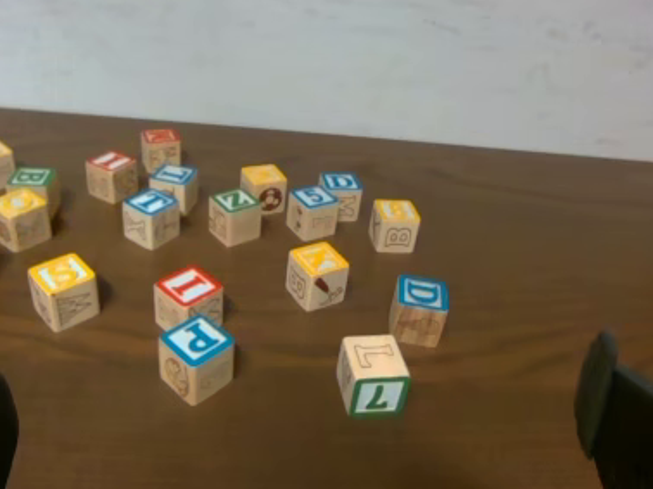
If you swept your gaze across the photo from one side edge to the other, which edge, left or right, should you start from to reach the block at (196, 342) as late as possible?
right
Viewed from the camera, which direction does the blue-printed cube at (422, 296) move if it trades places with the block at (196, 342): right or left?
left
